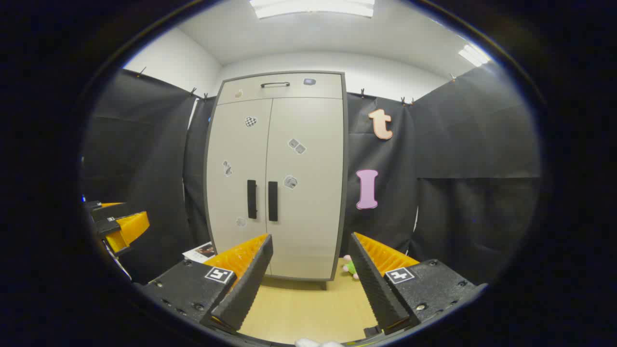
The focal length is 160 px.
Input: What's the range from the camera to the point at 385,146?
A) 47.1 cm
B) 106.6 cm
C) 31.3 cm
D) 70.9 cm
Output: B
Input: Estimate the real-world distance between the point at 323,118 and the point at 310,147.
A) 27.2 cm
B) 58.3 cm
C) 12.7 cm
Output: C
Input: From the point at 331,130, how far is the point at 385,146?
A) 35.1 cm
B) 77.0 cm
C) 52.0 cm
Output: B
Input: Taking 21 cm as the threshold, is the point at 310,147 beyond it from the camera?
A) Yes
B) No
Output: A
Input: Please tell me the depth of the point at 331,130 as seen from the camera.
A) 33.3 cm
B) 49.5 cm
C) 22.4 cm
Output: B
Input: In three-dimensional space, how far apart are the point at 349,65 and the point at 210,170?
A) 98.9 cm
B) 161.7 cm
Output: B
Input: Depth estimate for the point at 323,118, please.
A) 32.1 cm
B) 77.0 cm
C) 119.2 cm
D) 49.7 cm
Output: D
